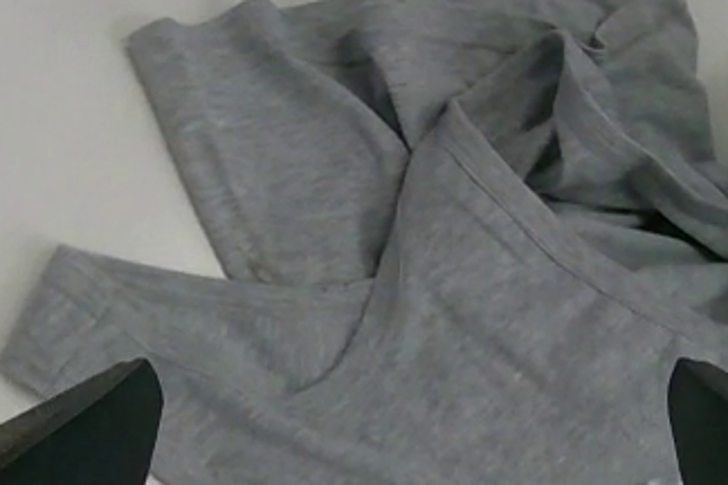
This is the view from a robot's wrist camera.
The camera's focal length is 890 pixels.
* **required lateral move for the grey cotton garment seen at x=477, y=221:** right
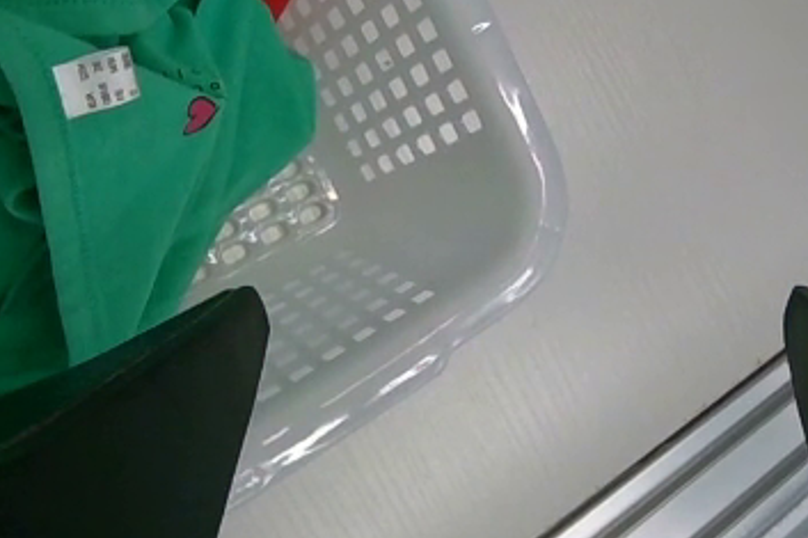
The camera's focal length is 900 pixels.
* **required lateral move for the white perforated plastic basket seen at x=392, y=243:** left
